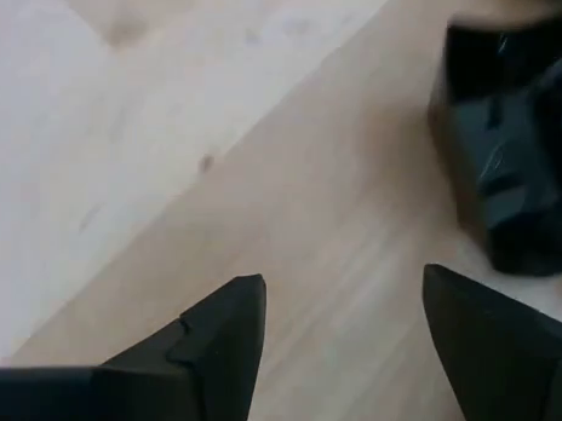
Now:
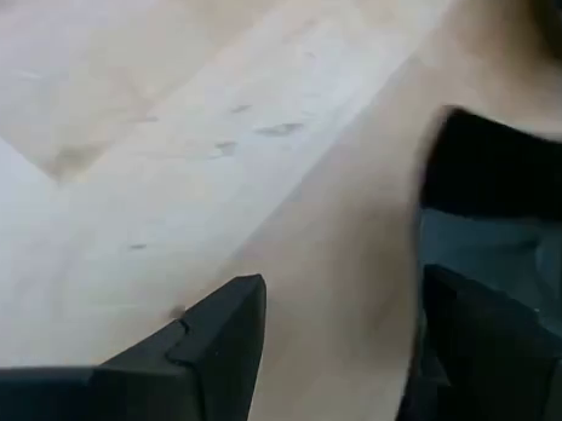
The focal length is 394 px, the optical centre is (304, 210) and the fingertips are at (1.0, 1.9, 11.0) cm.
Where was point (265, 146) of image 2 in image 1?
[286, 40]
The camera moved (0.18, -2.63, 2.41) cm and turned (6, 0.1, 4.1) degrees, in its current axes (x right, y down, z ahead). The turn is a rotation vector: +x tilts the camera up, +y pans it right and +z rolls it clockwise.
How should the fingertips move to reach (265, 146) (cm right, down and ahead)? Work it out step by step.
Match in image 1: (286, 40)
Lens distortion: small
Corrected for the turn = (286, 40) rotated by (-6, -0.1, -4.1) degrees = (276, 89)
Shift in y = 89 - 146 = -57 px
Pixels from centre = 89 - 210 = -121 px
Depth = (focal length · move down - pixels from centre · move ahead) / shift = (394 · (-2.63) - (-121) · 2.41) / (-57) = (-1036.22 - (-291.61)) / (-57) = -744.61 / (-57) = 13.1 cm
Right of the camera = (x - centre x) · depth / focal length = (265 - 304) · 13.1 / 394 = -1.3 cm
Down from the camera = (y - centre y) · depth / focal length = (146 - 210) · 13.1 / 394 = -2.1 cm
From the fingertips = (right, down, depth) - fingertips = (-1.3, -2.1, 13.1) - (1.0, 1.9, 11.0) = (-2.3, -4.0, 2.1) cm
Would closing now pinch that exact spot? no
